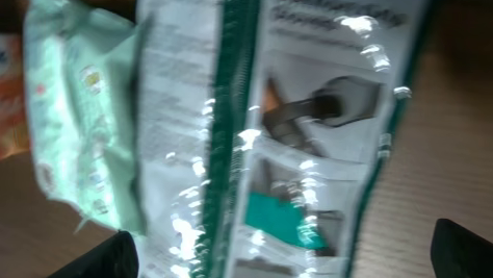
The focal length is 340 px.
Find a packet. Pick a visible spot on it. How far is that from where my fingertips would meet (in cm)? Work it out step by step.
Where the fingertips would meet: at (275, 256), depth ≈ 9.5 cm
Packet: at (81, 40), depth ≈ 15.7 cm
Ahead = object depth − fingertip depth = 15.7 − 9.5 = 6.2 cm
Right of the fingertips ≈ -9.1 cm
Down from the fingertips ≈ -7.8 cm
Distance = √(ahead² + right² + down²) = √(6.2² + (-9.1)² + (-7.8)²) = 13.5 cm
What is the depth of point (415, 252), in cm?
15.6
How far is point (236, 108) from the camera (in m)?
0.151
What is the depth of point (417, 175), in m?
0.147
